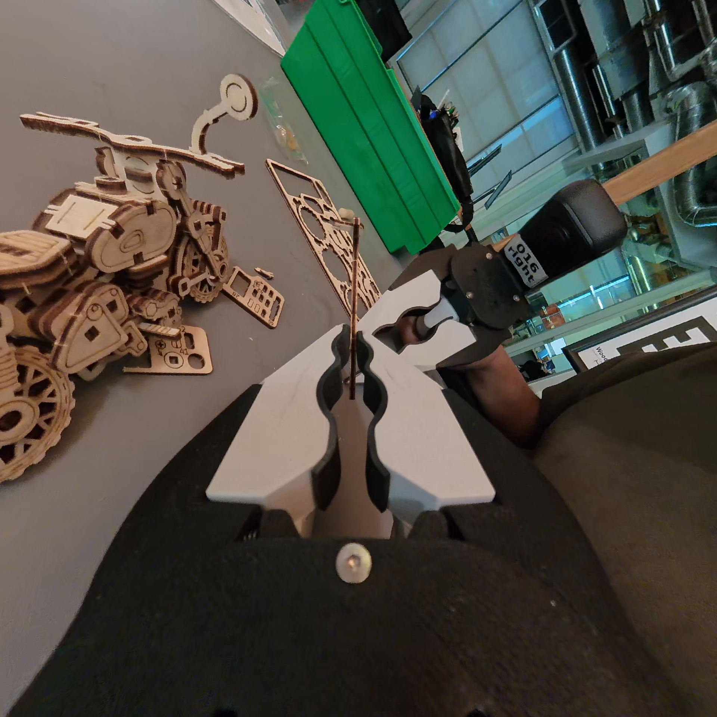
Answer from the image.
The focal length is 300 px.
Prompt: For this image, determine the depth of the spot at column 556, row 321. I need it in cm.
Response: 492.5 cm

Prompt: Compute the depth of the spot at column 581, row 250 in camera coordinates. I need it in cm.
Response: 17.1 cm

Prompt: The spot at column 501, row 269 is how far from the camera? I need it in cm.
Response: 24.3 cm

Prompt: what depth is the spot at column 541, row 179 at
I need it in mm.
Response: 4928 mm

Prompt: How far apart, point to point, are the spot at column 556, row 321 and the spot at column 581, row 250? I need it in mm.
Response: 5710 mm

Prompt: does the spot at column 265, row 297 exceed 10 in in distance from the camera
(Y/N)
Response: N

